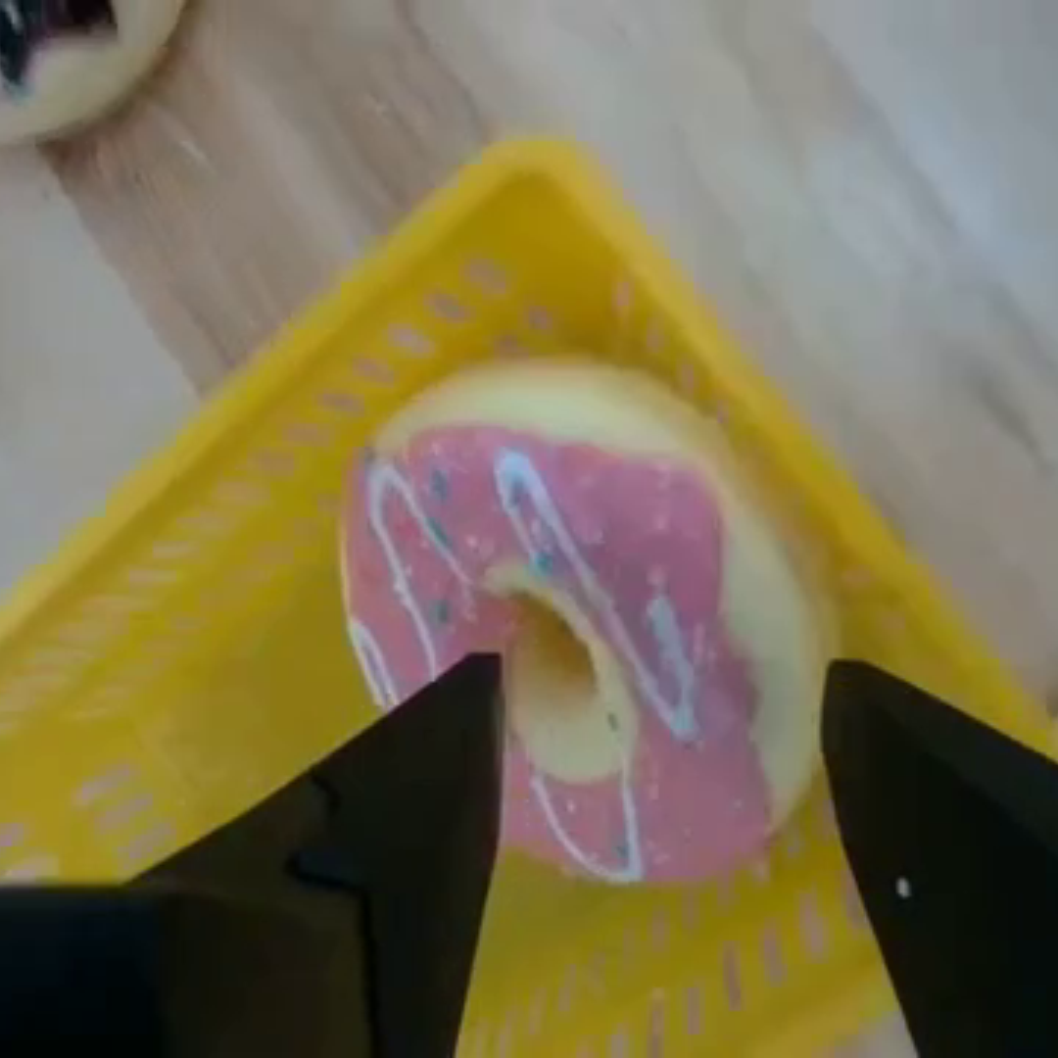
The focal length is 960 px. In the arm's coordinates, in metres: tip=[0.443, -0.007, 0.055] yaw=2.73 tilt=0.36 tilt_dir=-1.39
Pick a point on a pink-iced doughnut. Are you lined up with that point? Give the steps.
Pink-iced doughnut: pixel (559, 533)
Spot straight below the gripper: (676, 681)
Offset right in the picture ~ -0.015 m
Offset up in the picture ~ 0.017 m
Picture right, in the arm's axes = (cos(yaw), sin(yaw)) = (cos(2.73), sin(2.73)) = (-0.916, 0.400)
Picture up, in the arm's axes = (-sin(yaw), cos(yaw)) = (-0.400, -0.916)
Move = offset right * picture right + offset up * picture up = -0.015 * (-0.916, 0.400) + 0.017 * (-0.400, -0.916) = (0.007, -0.022) m
Goal = tip + move = (0.443, -0.007) + (0.007, -0.022) = (0.450, -0.029) m
Length of the move = sqrt(0.007**2 + (-0.022)**2) = 0.023 m
Lined up (within 0.02 m)? 0.023 >= 0.02, so no
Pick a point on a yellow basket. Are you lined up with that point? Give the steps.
Yellow basket: pixel (148, 689)
Spot straight below the gripper: (676, 681)
Offset right in the picture ~ -0.107 m
Offset up in the picture ~ -0.016 m
Picture right, in the arm's axes = (cos(yaw), sin(yaw)) = (cos(2.73), sin(2.73)) = (-0.916, 0.400)
Picture up, in the arm's axes = (-sin(yaw), cos(yaw)) = (-0.400, -0.916)
Move = offset right * picture right + offset up * picture up = -0.107 * (-0.916, 0.400) + (-0.016) * (-0.400, -0.916) = (0.104, -0.028) m
Goal = tip + move = (0.443, -0.007) + (0.104, -0.028) = (0.547, -0.035) m
Length of the move = sqrt(0.104**2 + (-0.028)**2) = 0.108 m
Lined up (within 0.02 m)? 0.108 >= 0.02, so no
